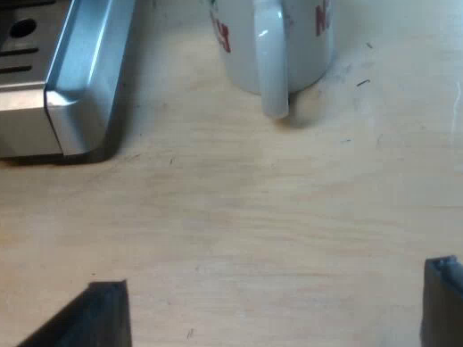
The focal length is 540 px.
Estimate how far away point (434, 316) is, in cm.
10.5
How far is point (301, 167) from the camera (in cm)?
34.1
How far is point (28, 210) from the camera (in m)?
0.348
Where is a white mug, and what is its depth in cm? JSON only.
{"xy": [270, 7], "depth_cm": 30.2}
